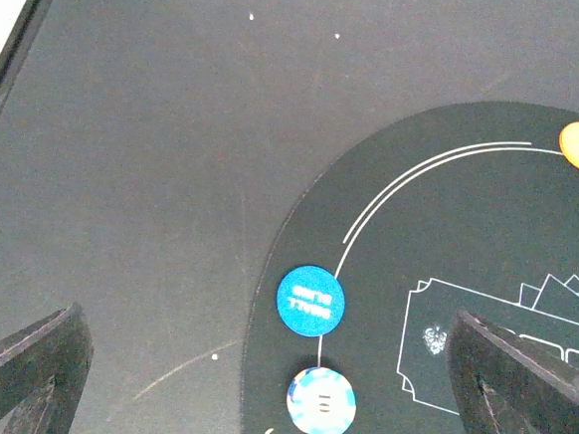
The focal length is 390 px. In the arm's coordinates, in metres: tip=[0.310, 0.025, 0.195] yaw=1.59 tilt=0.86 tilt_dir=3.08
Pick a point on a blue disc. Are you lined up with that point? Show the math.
Blue disc: at (310, 299)
Going straight down, the gripper lands at: (245, 355)
Error right in the image ≈ 0.044 m
Error up in the image ≈ 0.037 m
Image right, in the arm's axes = (cos(yaw), sin(yaw)) = (cos(1.59), sin(1.59)) = (-0.019, 1.000)
Image up, in the arm's axes = (-sin(yaw), cos(yaw)) = (-1.000, -0.019)
Move = error right · image right + error up · image up = 0.044 · (-0.019, 1.000) + 0.037 · (-1.000, -0.019) = (-0.038, 0.043) m
New position = tip + move = (0.310, 0.025) + (-0.038, 0.043) = (0.272, 0.068) m
Length of the move = √((-0.038)² + 0.043²) = 0.057 m
Lined up (within 0.02 m)? 0.057 ≥ 0.02, so no
